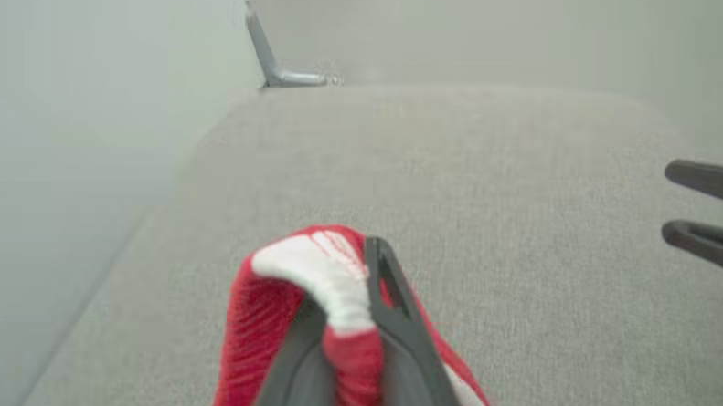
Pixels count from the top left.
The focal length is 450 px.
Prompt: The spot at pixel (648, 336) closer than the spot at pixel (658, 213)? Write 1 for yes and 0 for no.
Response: 1

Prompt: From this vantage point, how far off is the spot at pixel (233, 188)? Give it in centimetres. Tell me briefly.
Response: Maybe 43.7 cm.

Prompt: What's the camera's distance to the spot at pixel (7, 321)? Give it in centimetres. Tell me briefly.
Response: I'd say 53.2 cm.

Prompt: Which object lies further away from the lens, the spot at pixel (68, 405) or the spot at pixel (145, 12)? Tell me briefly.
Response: I'd go with the spot at pixel (145, 12).

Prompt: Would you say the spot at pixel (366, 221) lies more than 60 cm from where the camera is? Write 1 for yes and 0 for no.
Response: 0

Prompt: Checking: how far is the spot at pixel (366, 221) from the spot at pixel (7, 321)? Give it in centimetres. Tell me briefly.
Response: Somewhere around 49.8 cm.

